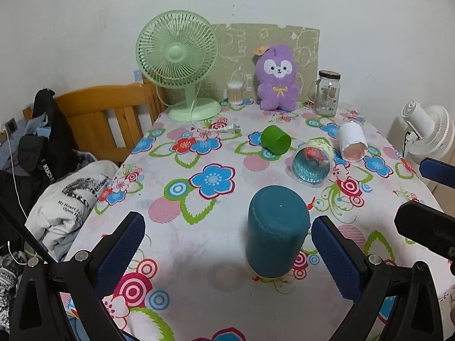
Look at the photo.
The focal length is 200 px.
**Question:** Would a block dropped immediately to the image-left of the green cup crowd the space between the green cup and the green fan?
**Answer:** yes

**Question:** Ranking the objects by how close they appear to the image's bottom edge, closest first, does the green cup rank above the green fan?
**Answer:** yes

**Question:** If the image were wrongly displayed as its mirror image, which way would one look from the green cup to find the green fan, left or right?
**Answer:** right

